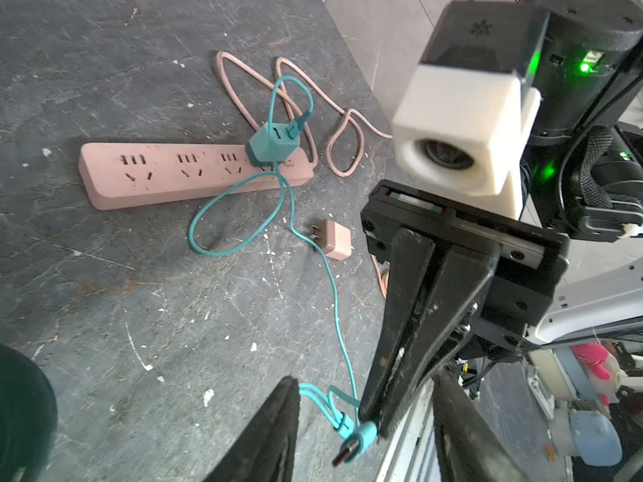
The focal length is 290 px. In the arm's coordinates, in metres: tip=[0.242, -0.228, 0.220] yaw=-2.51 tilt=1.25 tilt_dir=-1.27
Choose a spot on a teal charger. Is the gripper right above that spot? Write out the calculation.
Teal charger: pixel (272, 145)
Spot straight below the gripper: (166, 433)
Offset right in the picture ≈ -0.007 m, after correcting for the viewing angle (in raw pixels, the point is right of the landing spot)
Offset up in the picture ≈ 0.229 m
Picture right, in the arm's axes = (cos(yaw), sin(yaw)) = (cos(-2.51), sin(-2.51)) = (-0.807, -0.590)
Picture up, in the arm's axes = (-sin(yaw), cos(yaw)) = (0.590, -0.807)
Move = offset right * picture right + offset up * picture up = -0.007 * (-0.807, -0.590) + 0.229 * (0.590, -0.807) = (0.141, -0.181) m
Target = tip + move = (0.242, -0.228) + (0.141, -0.181) = (0.383, -0.409) m
Length of the move = sqrt(0.141^2 + (-0.181)^2) = 0.229 m
Lined up (within 0.02 m)? 0.229 >= 0.02, so no
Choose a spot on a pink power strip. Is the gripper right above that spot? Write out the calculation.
Pink power strip: pixel (193, 173)
Spot straight below the gripper: (166, 433)
Offset right in the picture ≈ -0.057 m, after correcting for the viewing angle (in raw pixels, the point is right of the landing spot)
Offset up in the picture ≈ 0.185 m
Picture right, in the arm's axes = (cos(yaw), sin(yaw)) = (cos(-2.51), sin(-2.51)) = (-0.807, -0.590)
Picture up, in the arm's axes = (-sin(yaw), cos(yaw)) = (0.590, -0.807)
Move = offset right * picture right + offset up * picture up = -0.057 * (-0.807, -0.590) + 0.185 * (0.590, -0.807) = (0.155, -0.116) m
Target = tip + move = (0.242, -0.228) + (0.155, -0.116) = (0.397, -0.344) m
Length of the move = sqrt(0.155^2 + (-0.116)^2) = 0.194 m
Lined up (within 0.02 m)? 0.194 >= 0.02, so no
